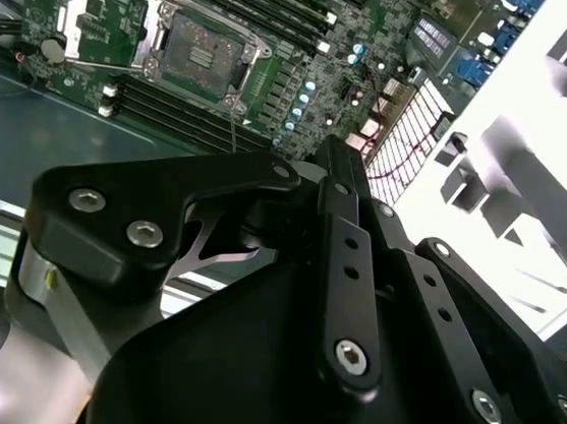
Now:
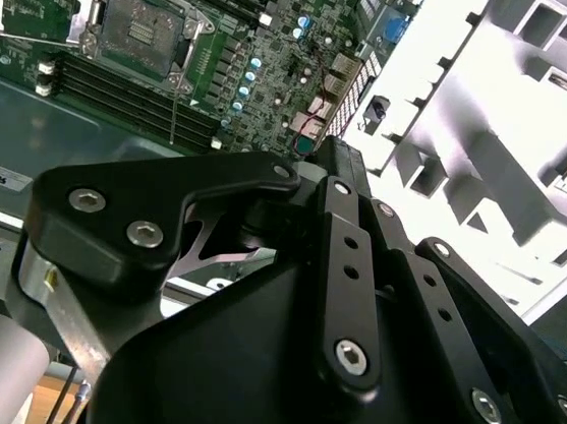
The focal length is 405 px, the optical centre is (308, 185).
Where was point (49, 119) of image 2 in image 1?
[107, 137]
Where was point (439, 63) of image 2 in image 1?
hidden
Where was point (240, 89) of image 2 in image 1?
[293, 110]
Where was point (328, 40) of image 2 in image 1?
[381, 65]
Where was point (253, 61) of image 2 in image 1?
[308, 84]
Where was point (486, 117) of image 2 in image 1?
[522, 136]
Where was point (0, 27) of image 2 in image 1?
[76, 55]
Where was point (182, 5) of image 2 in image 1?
[242, 32]
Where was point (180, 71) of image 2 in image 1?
[236, 93]
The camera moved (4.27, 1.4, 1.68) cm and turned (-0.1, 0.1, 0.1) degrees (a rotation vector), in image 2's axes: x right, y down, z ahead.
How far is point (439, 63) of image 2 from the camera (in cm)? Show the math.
Same point in image 1: hidden, so can't triangulate
Depth by eye ≈ 34.6 cm
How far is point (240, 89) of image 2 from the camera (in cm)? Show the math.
Same point in image 1: (293, 110)
Lens distortion: small
With the camera's turn undone = (293, 110) rotated by (0.1, -0.1, -0.1) degrees = (292, 109)
Shift in x = 292 - 240 = 52 px
Pixels from centre = 292 - 308 = -16 px
Depth = (focal length × move right - pixels from centre × move ahead) / shift = (405 × 4.27 - (-16) × 1.68) / 52 = (1729.35 - (-26.88)) / 52 = 1756.23 / 52 = 33.8 cm
